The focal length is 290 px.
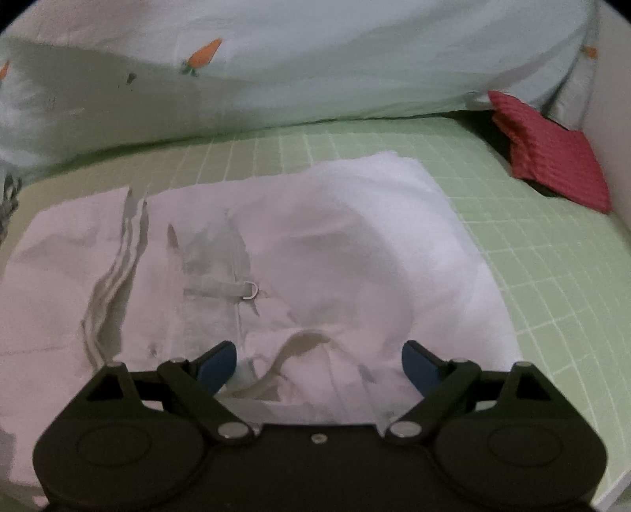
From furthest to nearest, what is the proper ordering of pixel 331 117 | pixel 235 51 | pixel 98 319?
pixel 331 117, pixel 235 51, pixel 98 319

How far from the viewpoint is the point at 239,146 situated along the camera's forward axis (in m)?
0.38

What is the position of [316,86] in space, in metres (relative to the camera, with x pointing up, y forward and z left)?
(0.284, 0.385, 0.009)

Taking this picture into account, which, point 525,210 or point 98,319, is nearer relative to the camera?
point 98,319

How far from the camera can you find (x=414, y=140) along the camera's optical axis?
1.393 feet

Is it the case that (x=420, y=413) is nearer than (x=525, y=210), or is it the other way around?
(x=420, y=413)

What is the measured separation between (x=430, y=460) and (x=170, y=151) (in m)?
0.48

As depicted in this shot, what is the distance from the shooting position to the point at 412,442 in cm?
5.1

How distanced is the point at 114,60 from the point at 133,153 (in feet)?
0.56

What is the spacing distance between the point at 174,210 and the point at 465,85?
51.1 cm

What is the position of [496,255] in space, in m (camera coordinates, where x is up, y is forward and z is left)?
(0.017, 0.252, -0.171)

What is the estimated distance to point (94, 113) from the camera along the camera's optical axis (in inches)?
12.47

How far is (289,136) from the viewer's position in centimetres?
41.1

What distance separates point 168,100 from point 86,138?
0.617 ft

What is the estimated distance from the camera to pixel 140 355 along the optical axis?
16.1 centimetres

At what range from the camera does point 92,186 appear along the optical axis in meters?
0.33

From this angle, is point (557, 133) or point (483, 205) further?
point (557, 133)

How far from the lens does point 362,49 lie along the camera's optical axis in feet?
1.11

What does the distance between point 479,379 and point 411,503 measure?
55 mm

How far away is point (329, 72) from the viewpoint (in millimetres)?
366

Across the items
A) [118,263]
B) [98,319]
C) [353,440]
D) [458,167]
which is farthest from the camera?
[458,167]

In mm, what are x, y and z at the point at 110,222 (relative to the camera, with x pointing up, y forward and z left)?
(51, 236, 211)

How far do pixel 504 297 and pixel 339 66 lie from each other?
382 millimetres
